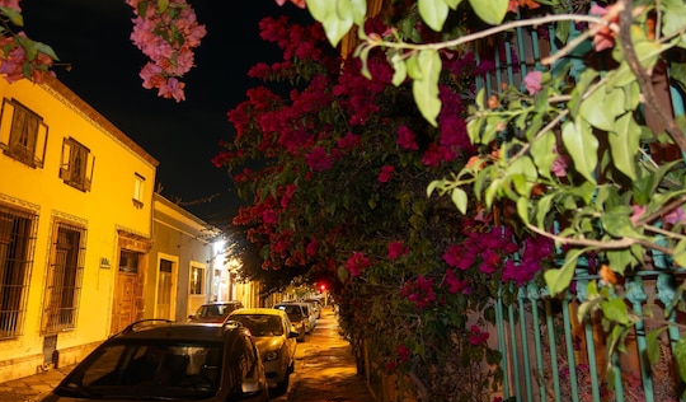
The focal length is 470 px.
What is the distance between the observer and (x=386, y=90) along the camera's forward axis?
138 inches

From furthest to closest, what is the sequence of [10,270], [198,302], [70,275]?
1. [198,302]
2. [70,275]
3. [10,270]

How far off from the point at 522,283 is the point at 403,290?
1.35 meters

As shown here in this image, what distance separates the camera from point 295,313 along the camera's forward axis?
2080 centimetres

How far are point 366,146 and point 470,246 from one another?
1.27m

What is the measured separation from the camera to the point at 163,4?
7.77ft

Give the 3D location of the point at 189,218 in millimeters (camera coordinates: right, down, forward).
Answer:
(-7205, 801, 22158)

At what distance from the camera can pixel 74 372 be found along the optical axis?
15.3 ft

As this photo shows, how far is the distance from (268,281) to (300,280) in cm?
152

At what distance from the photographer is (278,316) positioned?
39.6 ft

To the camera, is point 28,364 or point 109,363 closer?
point 109,363

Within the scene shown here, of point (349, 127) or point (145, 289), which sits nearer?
point (349, 127)

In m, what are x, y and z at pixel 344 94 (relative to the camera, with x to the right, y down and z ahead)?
(0.01, -0.87, 3.85)

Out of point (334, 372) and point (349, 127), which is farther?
point (334, 372)

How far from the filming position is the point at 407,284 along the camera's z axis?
3542mm

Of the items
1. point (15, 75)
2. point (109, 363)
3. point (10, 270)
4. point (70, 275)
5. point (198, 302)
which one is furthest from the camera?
point (198, 302)

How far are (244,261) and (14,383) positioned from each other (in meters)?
5.41

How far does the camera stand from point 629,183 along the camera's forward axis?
1290 millimetres

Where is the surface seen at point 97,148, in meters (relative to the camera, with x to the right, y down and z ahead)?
(-7.05, -1.51, 13.41)

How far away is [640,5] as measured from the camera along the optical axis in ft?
3.29

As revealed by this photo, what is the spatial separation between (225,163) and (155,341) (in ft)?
6.61

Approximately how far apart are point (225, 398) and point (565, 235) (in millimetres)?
3924

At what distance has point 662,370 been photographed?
2.50m
